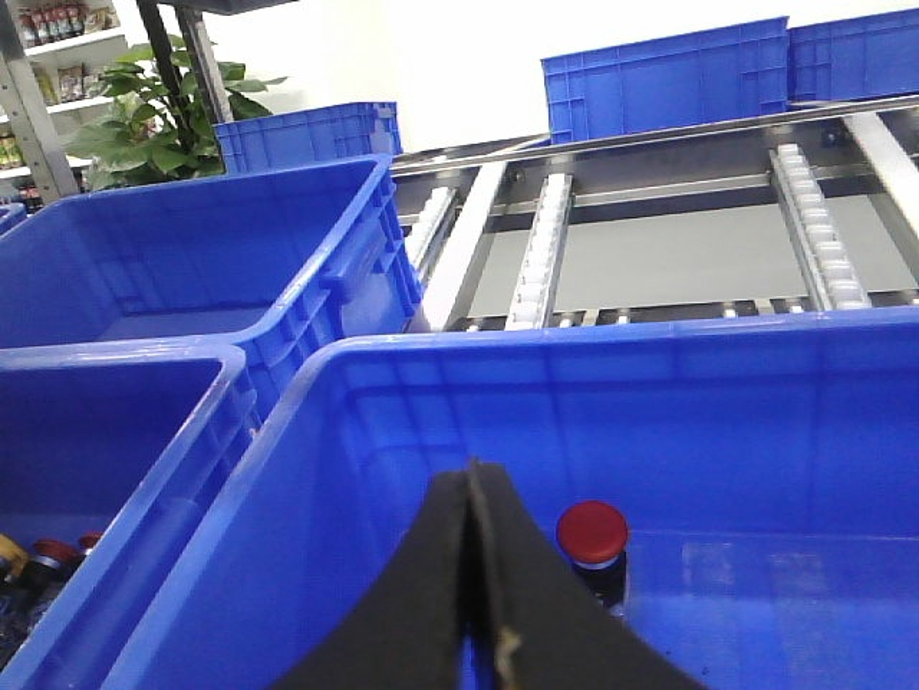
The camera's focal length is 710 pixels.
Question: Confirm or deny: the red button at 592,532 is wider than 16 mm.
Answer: Yes.

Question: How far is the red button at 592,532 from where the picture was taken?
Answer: 386 mm.

